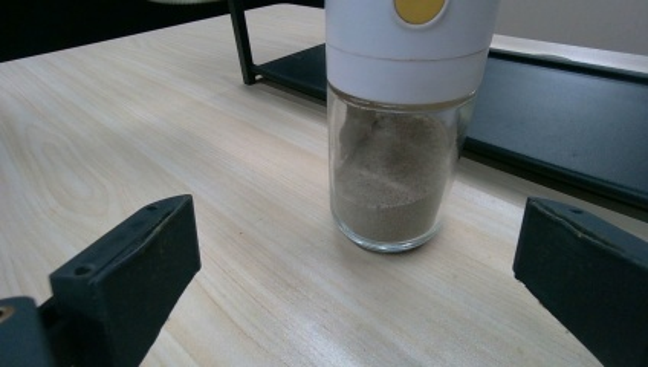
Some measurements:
The range from the camera to the surface at column 631, row 101 is 29.5cm.
The range from the camera to the surface at column 286, row 126 is 30.5cm.
The range from the camera to the surface at column 560, row 136 is 25.3cm.
The range from the camera to the surface at column 486, row 286 is 17.0cm.
The range from the camera to the surface at column 518, row 97 is 30.6cm.
